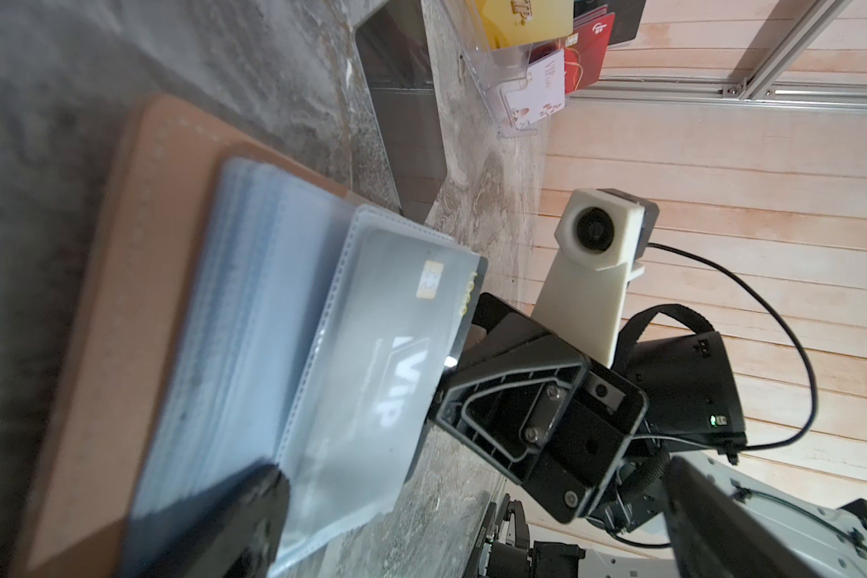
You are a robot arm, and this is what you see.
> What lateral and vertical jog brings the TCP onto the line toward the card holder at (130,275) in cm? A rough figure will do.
5 centimeters left; 6 centimeters up.
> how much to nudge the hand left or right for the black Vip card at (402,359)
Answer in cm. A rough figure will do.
2 centimeters left.
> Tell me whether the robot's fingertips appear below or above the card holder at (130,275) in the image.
In the image, the robot's fingertips are below the card holder at (130,275).
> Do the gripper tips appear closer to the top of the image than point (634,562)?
Yes.
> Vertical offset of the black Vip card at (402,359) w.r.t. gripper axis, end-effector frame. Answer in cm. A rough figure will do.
1 centimeter up.
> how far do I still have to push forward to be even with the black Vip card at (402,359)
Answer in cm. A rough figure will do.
Roughly 3 centimeters.
